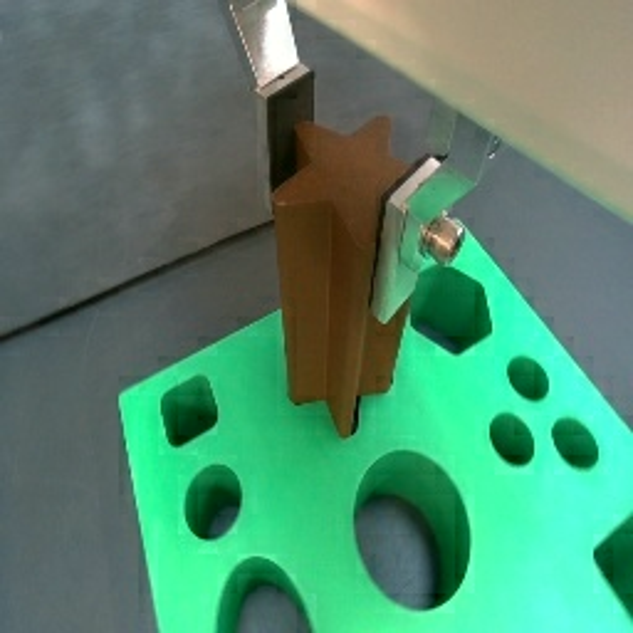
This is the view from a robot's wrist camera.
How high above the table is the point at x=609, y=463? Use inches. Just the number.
1.9
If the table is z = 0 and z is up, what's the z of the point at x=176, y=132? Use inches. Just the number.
2.3
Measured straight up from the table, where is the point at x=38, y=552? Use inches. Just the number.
0.0
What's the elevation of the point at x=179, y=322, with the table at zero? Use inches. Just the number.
0.0
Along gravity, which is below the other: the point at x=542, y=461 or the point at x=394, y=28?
point at x=542, y=461
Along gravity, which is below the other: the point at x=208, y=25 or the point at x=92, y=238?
point at x=92, y=238
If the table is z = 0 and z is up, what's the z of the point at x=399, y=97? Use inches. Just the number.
1.3
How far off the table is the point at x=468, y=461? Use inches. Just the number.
1.9
